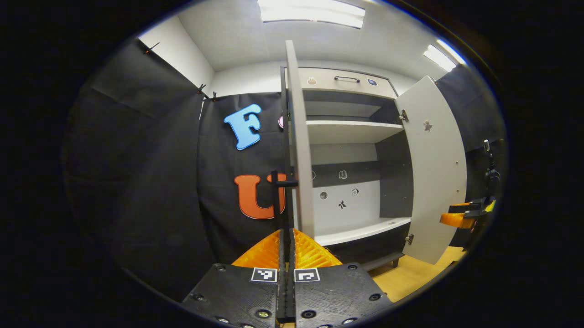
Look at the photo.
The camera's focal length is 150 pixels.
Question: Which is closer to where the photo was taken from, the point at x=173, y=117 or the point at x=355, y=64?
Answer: The point at x=173, y=117.

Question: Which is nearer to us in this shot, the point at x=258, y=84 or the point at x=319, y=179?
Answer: The point at x=319, y=179.

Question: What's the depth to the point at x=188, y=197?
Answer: 44.4cm.

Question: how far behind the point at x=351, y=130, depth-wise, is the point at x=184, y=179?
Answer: 8.5cm.

